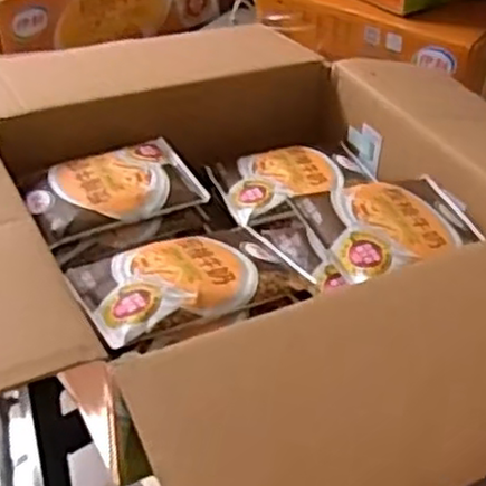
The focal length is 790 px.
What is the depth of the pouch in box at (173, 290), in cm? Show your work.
Edges: (88, 316), (281, 260)
Physical span ~ 12.9 cm
Apparent span = sqrt((281 - 88)**2 + (316 - 260)**2) = 201 px
Distance = focal length * physical span / apparent span = 790 * 12.9 / 201 = 50.7 cm
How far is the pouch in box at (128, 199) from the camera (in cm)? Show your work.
Edges: (30, 213), (188, 166)
Physical span ~ 12.8 cm
Apparent span = sqrt((188 - 30)**2 + (213 - 166)**2) = 165 px
Distance = focal length * physical span / apparent span = 790 * 12.8 / 165 = 61.3 cm
